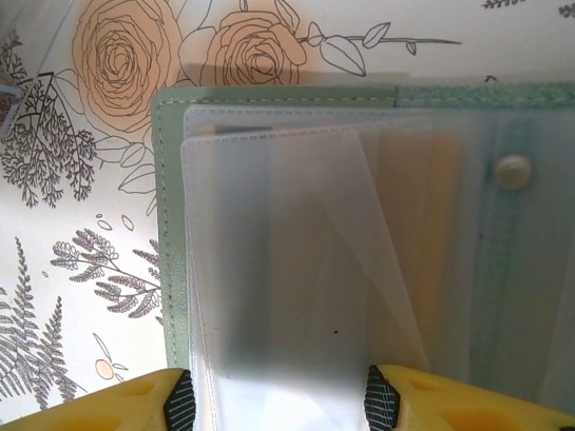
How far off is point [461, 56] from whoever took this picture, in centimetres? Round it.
About 8 cm

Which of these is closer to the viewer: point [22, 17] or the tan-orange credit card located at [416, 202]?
The tan-orange credit card located at [416, 202]

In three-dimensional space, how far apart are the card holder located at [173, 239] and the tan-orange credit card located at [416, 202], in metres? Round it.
About 0.07 m

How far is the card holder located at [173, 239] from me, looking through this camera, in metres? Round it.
About 0.12 m

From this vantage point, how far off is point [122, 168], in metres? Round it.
About 0.12 m

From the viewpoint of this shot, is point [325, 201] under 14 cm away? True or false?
True

